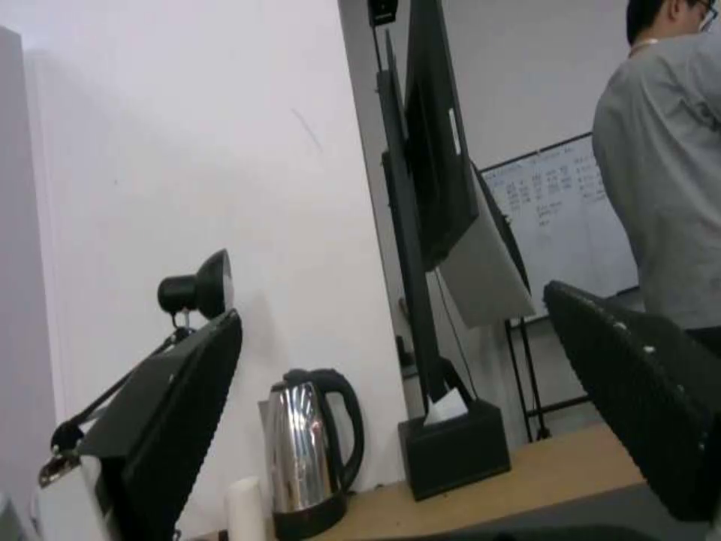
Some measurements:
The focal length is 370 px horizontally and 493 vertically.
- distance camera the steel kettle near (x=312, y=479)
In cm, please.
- 69.2 cm
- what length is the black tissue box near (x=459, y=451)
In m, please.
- 0.205 m
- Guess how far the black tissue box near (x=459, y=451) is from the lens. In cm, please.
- 71.7 cm
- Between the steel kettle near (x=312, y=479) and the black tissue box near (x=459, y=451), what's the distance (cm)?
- 29.0 cm
